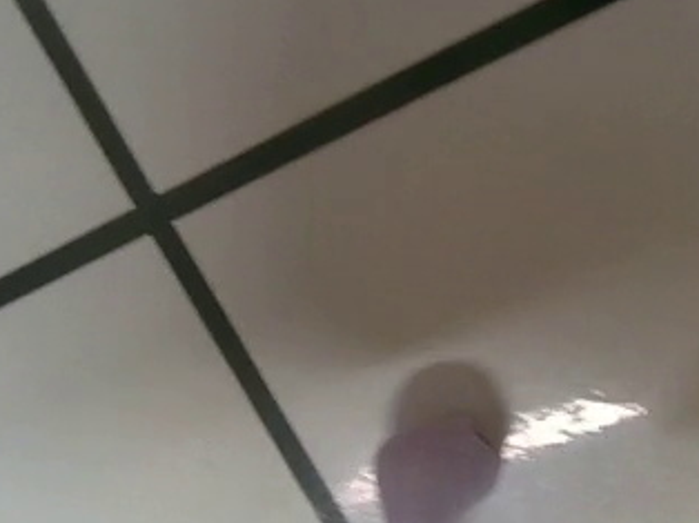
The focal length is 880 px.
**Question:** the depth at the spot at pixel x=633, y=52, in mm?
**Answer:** roughly 95 millimeters

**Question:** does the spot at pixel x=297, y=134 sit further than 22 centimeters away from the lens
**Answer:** no

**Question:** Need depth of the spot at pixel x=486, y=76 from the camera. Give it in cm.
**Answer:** roughly 10.0 centimeters

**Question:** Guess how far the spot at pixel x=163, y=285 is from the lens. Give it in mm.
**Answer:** roughly 122 millimeters

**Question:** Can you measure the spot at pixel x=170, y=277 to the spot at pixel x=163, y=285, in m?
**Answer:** roughly 0.002 meters

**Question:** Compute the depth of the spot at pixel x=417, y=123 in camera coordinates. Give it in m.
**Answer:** roughly 0.105 meters

